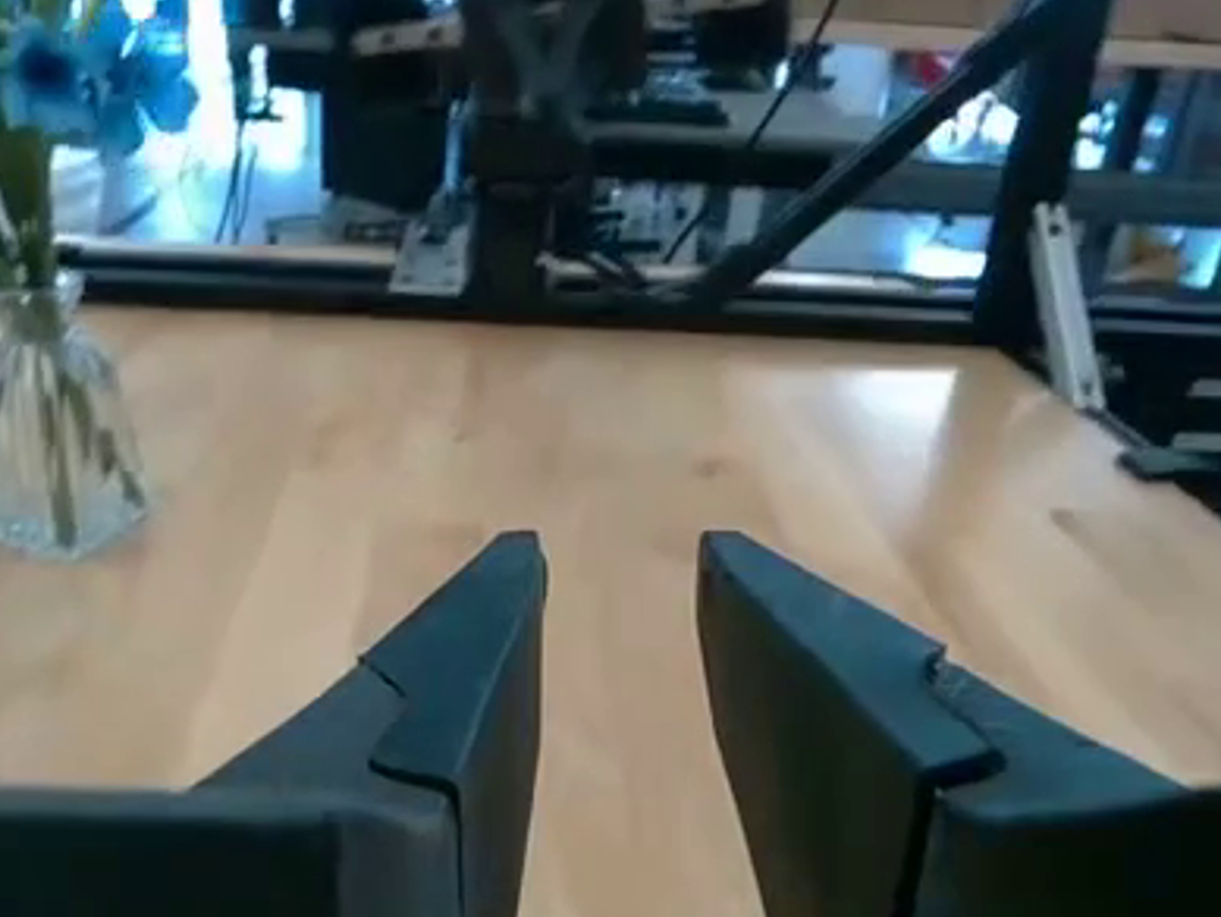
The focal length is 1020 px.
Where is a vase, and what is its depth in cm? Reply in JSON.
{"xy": [64, 500], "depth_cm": 43.2}
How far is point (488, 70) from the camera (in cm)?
39.7
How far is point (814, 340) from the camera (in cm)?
76.3
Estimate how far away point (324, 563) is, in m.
0.439
